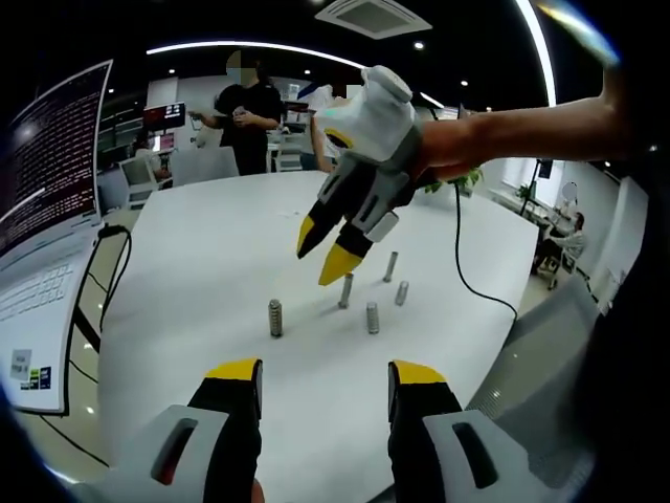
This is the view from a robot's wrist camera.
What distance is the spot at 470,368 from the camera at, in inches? 9.4
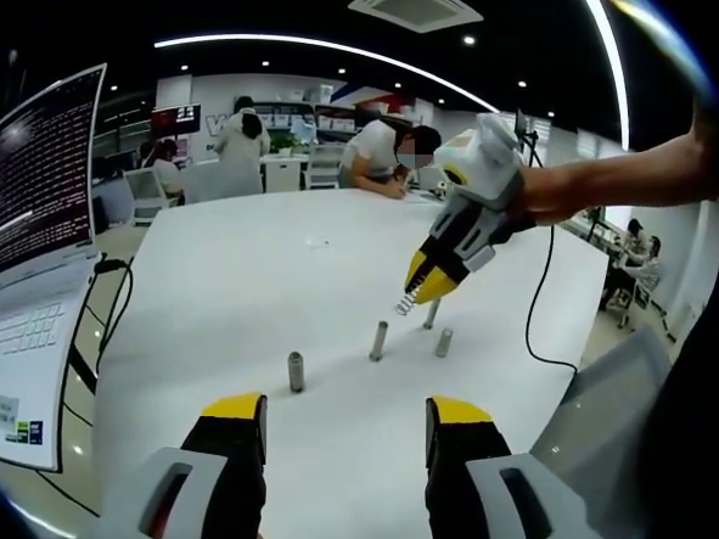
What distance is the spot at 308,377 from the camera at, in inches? 11.0
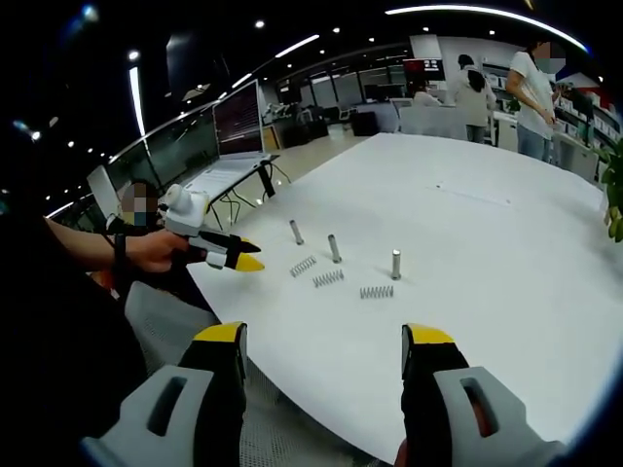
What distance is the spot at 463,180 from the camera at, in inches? 19.3
